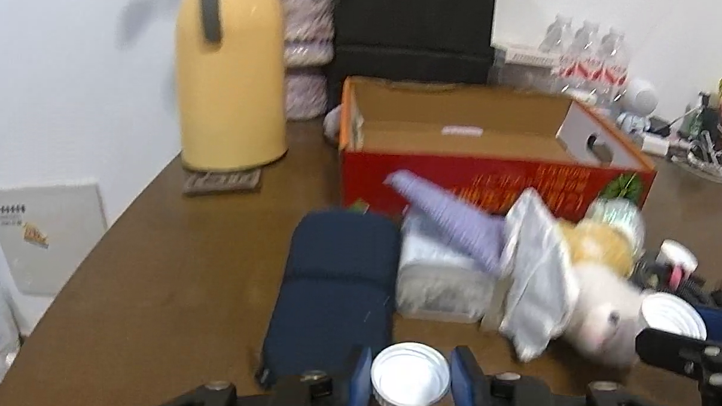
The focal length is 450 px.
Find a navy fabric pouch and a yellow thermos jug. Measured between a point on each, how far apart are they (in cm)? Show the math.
Navy fabric pouch: at (336, 293), depth ≈ 25.6 cm
Yellow thermos jug: at (231, 70), depth ≈ 43.3 cm
Gap across the image ≈ 27.2 cm
Depth gap = 43.3 - 25.6 = 17.7 cm
Total distance = sqrt(gap across the image^2 + depth gap^2) = sqrt(27.2^2 + 17.7^2) = 32.5 cm
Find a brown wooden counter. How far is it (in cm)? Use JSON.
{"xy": [160, 293], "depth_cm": 29.2}
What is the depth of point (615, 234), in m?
0.319
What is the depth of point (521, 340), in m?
0.264
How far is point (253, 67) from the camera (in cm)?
44.8
